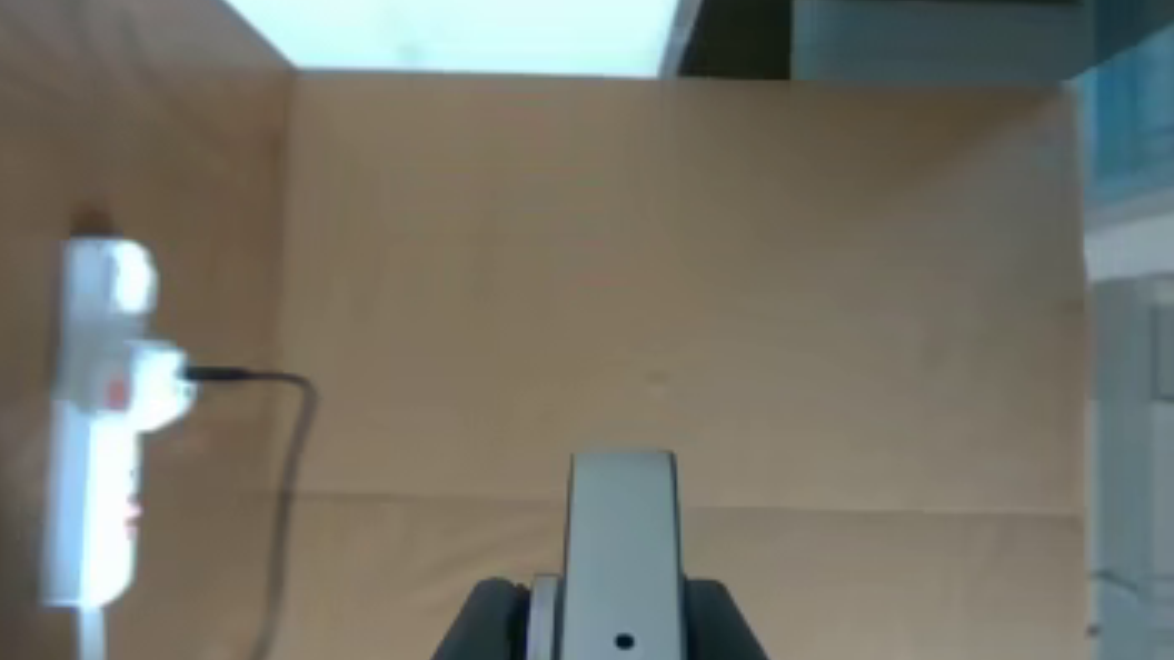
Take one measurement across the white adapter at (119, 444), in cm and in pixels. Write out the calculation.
Actual size ≈ 20.8 cm
Edge pixels: (109, 600), (134, 244)
Size in the image = √((134 - 109)² + (600 - 244)²) = 357 px
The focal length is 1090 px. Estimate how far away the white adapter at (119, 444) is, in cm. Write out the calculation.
Depth = focal length · actual size / size in the image = 1090 · 20.8 / 357 = 63.5 cm
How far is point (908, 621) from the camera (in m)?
0.998
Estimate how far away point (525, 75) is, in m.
1.057
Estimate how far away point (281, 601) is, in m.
1.015
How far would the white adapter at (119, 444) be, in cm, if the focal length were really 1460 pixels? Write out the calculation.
Depth = focal length · actual size / size in the image = 1460 · 20.8 / 357 = 85.1 cm
